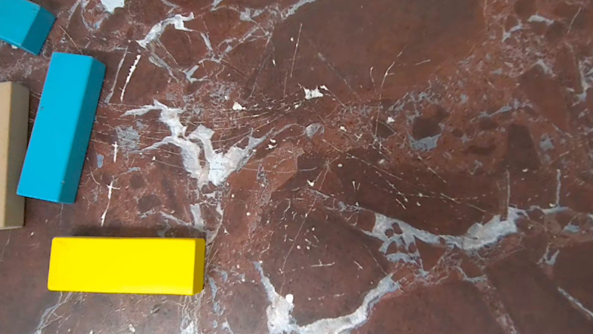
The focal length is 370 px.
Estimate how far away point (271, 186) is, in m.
0.234
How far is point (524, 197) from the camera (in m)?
0.219
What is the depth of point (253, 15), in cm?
25.1
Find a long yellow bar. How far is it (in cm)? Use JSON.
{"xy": [126, 265], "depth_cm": 22.0}
